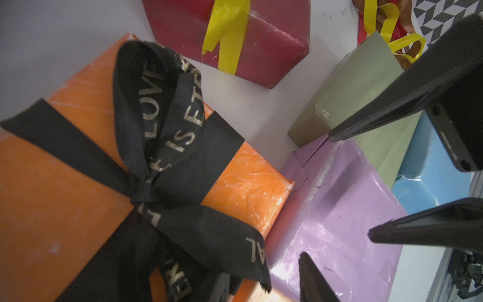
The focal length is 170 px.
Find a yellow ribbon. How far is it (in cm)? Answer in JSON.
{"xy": [229, 20], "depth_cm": 13.3}
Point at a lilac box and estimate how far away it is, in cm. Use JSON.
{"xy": [356, 269], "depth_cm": 14.8}
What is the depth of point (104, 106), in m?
0.089
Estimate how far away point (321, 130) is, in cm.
18.7
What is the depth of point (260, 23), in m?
0.137
